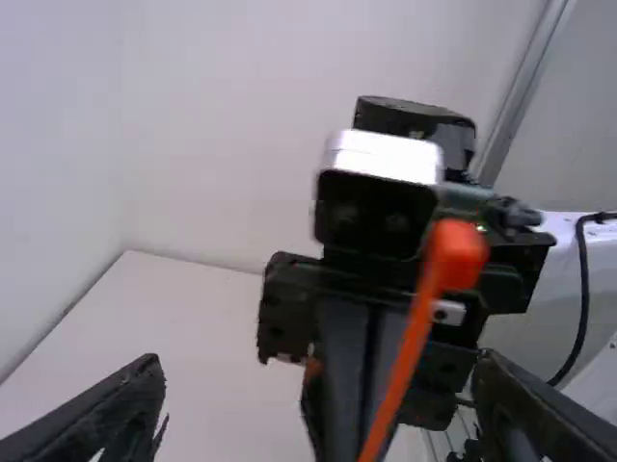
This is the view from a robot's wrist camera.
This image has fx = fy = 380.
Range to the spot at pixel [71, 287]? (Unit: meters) It's 0.730 m away.
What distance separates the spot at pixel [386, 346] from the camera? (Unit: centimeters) About 14.0 cm from the camera.
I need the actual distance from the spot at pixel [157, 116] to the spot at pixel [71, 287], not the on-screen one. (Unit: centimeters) Around 38.7 cm.
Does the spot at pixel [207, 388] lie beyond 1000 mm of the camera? no
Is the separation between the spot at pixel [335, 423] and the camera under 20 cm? yes
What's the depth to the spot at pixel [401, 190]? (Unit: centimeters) The spot at pixel [401, 190] sits about 12.3 cm away.
